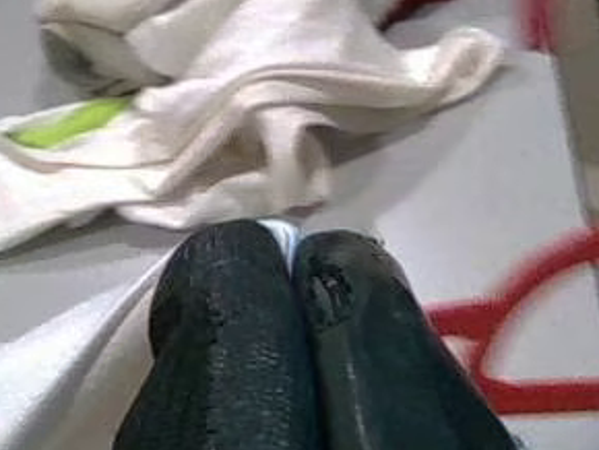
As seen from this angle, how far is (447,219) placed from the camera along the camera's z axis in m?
0.430

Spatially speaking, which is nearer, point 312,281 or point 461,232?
point 312,281

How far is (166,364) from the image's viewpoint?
7.1 centimetres

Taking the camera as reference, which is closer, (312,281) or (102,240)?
(312,281)

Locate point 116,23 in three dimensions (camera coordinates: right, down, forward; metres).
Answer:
(-0.133, -0.146, 0.600)

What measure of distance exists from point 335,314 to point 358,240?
17mm

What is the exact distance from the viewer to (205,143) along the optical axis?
483 millimetres

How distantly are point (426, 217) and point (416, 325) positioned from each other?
0.366 meters

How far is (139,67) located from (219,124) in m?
0.166

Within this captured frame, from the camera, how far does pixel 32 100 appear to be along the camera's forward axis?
29.52 inches

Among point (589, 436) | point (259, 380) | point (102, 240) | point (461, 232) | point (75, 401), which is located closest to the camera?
point (259, 380)

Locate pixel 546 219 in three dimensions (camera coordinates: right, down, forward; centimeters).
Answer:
(11.4, -0.2, 40.6)

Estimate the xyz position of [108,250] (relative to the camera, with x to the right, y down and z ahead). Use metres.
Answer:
(-0.121, 0.017, 0.524)

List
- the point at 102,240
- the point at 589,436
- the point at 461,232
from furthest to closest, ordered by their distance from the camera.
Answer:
the point at 102,240 → the point at 461,232 → the point at 589,436

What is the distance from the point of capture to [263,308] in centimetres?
7.4

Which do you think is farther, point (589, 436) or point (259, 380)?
point (589, 436)

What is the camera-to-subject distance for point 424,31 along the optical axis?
0.574 meters

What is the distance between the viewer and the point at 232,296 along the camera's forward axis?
0.075 meters

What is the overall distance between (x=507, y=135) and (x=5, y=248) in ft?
1.104

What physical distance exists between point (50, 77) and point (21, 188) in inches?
8.34

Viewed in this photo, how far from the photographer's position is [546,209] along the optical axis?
41.2cm

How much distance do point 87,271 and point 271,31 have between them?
0.186 metres

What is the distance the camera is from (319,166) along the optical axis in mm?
484
